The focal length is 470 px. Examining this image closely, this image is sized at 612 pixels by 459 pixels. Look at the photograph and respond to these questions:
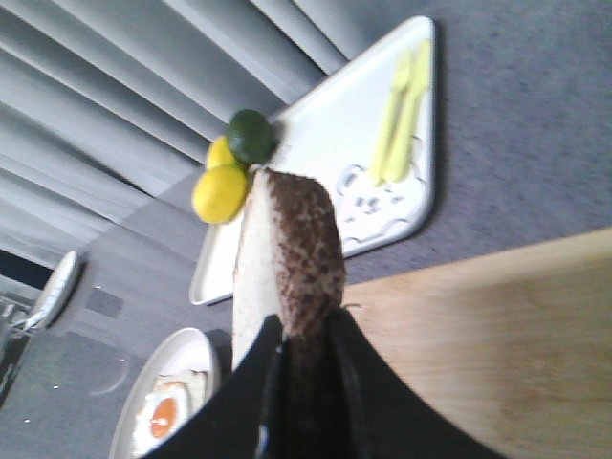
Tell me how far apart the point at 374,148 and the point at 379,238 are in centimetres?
11.5

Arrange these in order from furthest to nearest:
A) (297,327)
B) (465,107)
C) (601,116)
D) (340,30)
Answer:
(340,30)
(465,107)
(601,116)
(297,327)

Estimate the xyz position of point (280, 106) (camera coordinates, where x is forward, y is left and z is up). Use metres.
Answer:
(0.727, 0.034, 0.172)

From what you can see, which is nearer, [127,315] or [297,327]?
[297,327]

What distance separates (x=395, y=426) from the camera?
2.63 inches

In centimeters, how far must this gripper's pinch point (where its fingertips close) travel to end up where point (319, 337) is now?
2.0

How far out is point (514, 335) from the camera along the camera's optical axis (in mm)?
248

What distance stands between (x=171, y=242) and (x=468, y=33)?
0.539m

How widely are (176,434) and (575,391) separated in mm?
209

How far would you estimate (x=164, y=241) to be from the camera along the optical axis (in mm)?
804

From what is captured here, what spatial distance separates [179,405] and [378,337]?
234 mm

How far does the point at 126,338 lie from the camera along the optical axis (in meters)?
0.712

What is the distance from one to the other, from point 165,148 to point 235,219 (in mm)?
329

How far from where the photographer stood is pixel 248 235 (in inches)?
5.68

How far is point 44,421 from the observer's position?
81.2 cm

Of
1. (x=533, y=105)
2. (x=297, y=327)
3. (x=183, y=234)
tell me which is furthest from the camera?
(x=183, y=234)

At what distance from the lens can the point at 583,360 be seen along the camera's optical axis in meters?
0.218

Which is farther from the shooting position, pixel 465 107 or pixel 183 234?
pixel 183 234

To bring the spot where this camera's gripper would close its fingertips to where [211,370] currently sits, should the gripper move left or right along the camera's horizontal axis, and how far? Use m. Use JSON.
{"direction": "left", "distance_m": 0.088}

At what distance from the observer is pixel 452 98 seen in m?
0.412

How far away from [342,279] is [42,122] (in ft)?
2.967

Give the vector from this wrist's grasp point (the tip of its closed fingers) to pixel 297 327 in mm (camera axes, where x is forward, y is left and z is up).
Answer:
(-16, 4, 9)

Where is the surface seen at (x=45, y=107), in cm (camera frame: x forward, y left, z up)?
(80.6, 43.7, 18.8)

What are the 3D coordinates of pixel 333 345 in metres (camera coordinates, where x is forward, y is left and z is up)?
(0.094, -0.006, -0.025)

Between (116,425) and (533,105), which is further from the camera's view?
(116,425)

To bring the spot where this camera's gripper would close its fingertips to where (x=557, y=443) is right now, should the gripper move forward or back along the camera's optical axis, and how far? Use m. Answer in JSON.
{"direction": "forward", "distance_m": 0.095}

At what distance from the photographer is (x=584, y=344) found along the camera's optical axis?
0.221 meters
